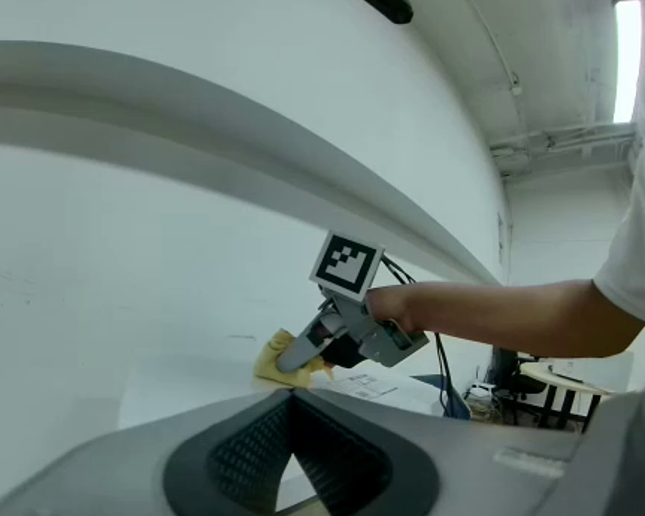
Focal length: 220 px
Work out how much farther the spot at (460, 199) lies from the camera than the spot at (305, 375) does. Round it.
Answer: 91 centimetres.
If I drew a straight line from the spot at (490, 334) to the cloth located at (269, 364), how long would it be? Round it.
Answer: 28 centimetres.
The spot at (314, 96) and the spot at (490, 334): which one is nearer to the camera?
Answer: The spot at (490, 334).
Report the depth difference of the spot at (423, 173) with respect to the cloth located at (269, 364). Round it.
Answer: 59 centimetres.
At what distance from the camera does the spot at (159, 375) appear? Round it.
Answer: 22 centimetres.
